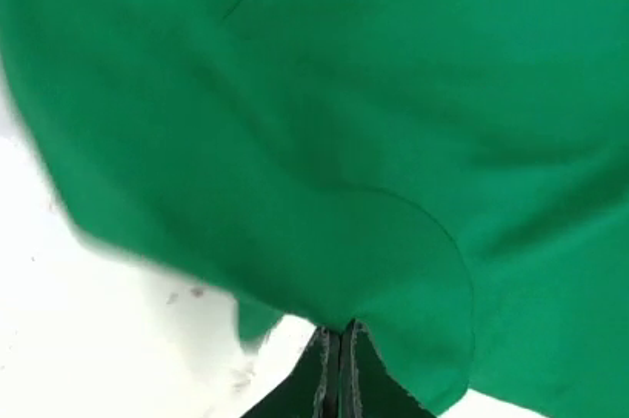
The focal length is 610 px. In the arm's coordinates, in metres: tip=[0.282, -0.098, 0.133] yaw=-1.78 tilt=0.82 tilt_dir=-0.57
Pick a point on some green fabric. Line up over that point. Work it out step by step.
Green fabric: at (511, 131)
Going straight down, the gripper lands at: (243, 275)
Offset right in the picture ≈ 0.139 m
Offset up in the picture ≈ 0.065 m
Picture right, in the arm's axes = (cos(yaw), sin(yaw)) = (cos(-1.78), sin(-1.78)) = (-0.208, -0.978)
Picture up, in the arm's axes = (-sin(yaw), cos(yaw)) = (0.978, -0.208)
Move = offset right × picture right + offset up × picture up = 0.139 × (-0.208, -0.978) + 0.065 × (0.978, -0.208) = (0.035, -0.149) m
Goal = tip + move = (0.282, -0.098) + (0.035, -0.149) = (0.317, -0.247) m
Distance to move = √(0.035² + (-0.149)²) = 0.153 m
Lined up already (within 0.02 m)? 0.153 ≥ 0.02, so no
